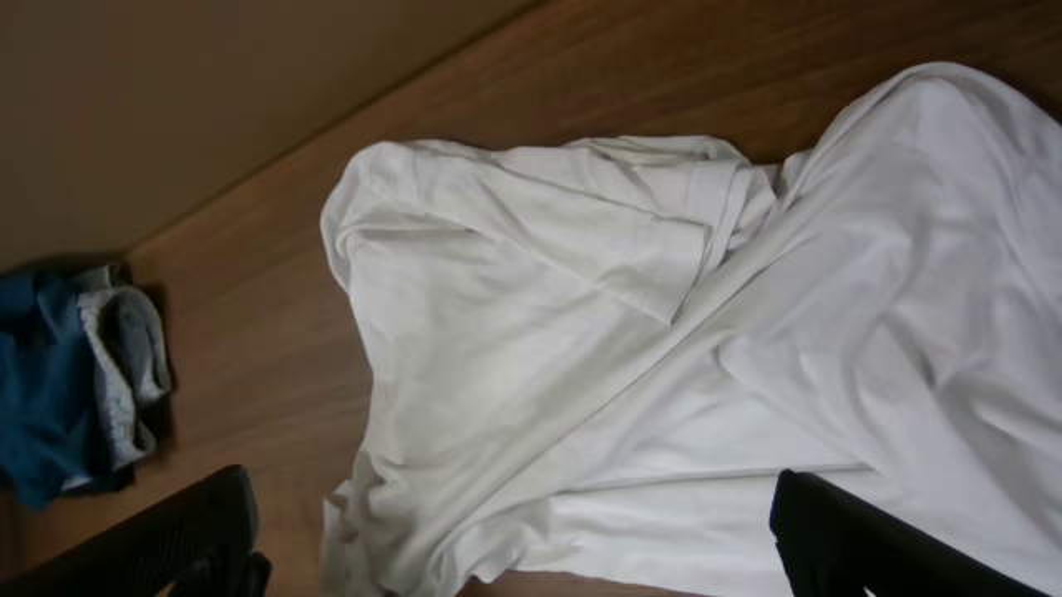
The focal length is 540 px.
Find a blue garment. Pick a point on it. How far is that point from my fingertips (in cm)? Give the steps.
Where the fingertips would meet: at (524, 494), depth ~ 9.5 cm
Blue garment: at (53, 448), depth ~ 56.1 cm
Ahead = object depth - fingertip depth = 56.1 - 9.5 = 46.6 cm
Right of the fingertips ~ -49.7 cm
Down from the fingertips ~ 12.5 cm
Straight-line distance = sqrt(ahead**2 + right**2 + down**2) = sqrt(46.6**2 + (-49.7)**2 + 12.5**2) = 69.3 cm
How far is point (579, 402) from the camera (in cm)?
33.5
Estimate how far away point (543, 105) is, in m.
0.359
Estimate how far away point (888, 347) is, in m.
0.262
